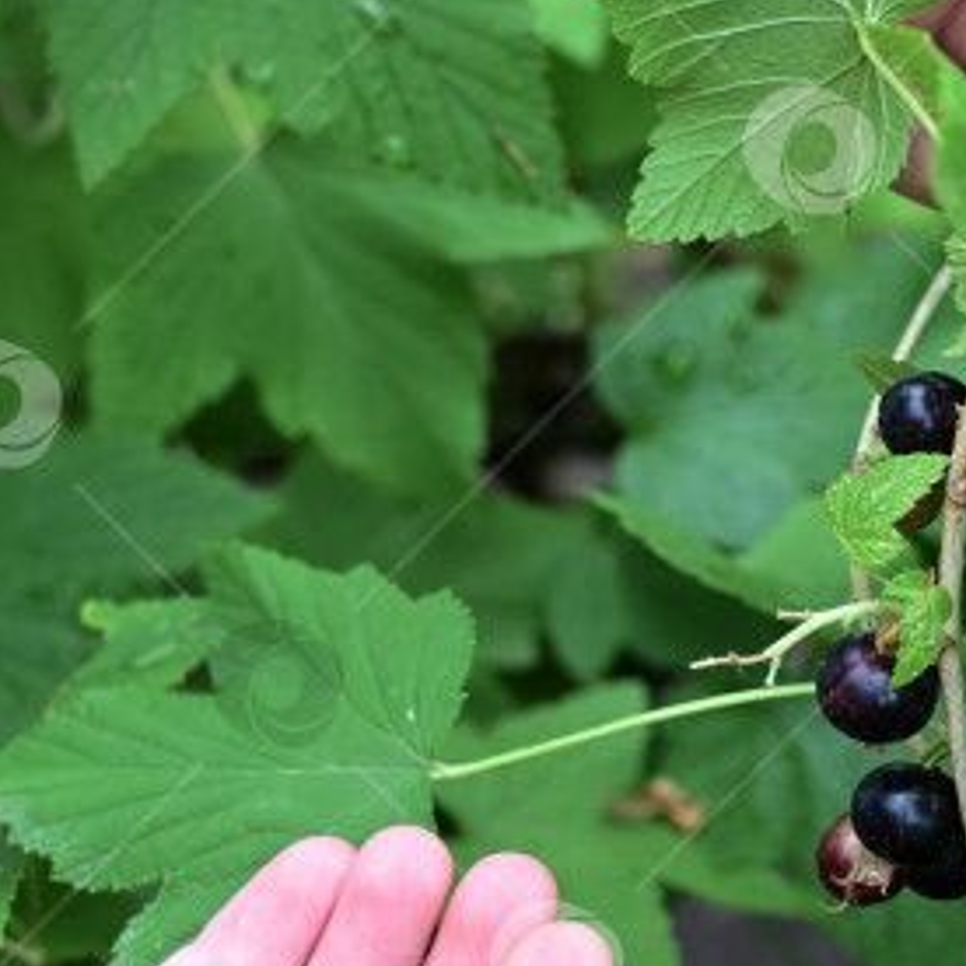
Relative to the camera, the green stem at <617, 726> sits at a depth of 43 centimeters.
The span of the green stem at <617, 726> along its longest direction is 5 centimeters.
